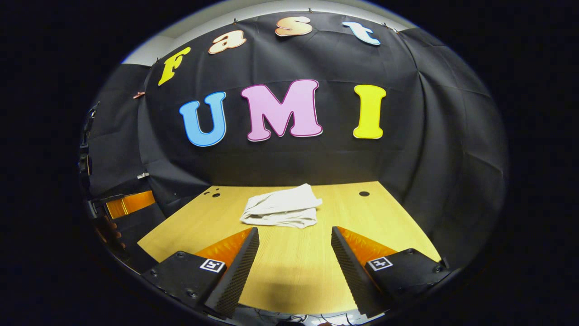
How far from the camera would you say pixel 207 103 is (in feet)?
1.988

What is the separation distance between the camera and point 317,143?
0.688 meters

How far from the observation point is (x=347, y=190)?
0.726 meters

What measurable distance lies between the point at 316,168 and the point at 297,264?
0.542 meters

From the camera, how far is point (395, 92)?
48.2 centimetres

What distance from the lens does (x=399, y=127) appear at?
56.7cm

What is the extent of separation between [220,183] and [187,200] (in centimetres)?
36.3

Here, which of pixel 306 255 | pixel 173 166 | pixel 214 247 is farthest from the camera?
pixel 173 166

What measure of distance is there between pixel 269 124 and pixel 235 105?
8.23 inches

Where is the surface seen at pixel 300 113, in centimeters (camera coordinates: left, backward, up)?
(-4.4, -62.6, 27.6)

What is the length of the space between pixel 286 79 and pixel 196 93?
50.3 cm

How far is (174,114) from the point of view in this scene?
2.104 feet

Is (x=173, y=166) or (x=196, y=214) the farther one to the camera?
(x=173, y=166)

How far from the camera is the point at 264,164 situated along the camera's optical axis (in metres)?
0.778

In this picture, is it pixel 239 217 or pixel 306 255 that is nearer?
pixel 306 255

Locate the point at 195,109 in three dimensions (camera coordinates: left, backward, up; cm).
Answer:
(53.3, -62.1, 36.1)

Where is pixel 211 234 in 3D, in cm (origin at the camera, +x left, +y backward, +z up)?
(31.4, -45.6, -30.8)

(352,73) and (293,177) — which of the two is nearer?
(352,73)

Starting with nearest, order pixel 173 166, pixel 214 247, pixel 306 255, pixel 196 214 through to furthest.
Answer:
1. pixel 214 247
2. pixel 306 255
3. pixel 196 214
4. pixel 173 166

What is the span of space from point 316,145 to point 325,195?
0.954 feet

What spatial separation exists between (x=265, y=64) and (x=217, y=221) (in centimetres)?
85.3

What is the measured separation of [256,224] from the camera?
534mm

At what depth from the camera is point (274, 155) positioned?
74.6 cm
